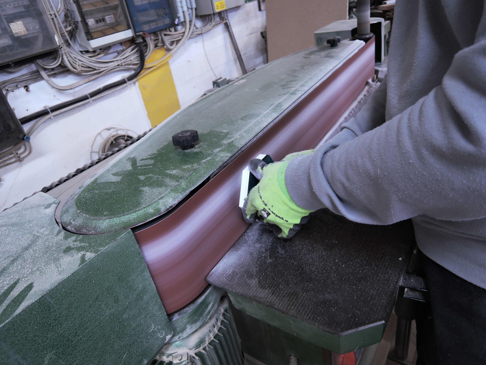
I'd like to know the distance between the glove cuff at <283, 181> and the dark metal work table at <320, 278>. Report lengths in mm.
178

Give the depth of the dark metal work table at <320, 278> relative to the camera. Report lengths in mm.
678

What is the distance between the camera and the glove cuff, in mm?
699

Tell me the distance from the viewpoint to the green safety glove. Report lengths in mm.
704

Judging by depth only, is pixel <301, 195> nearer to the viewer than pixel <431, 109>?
Nope

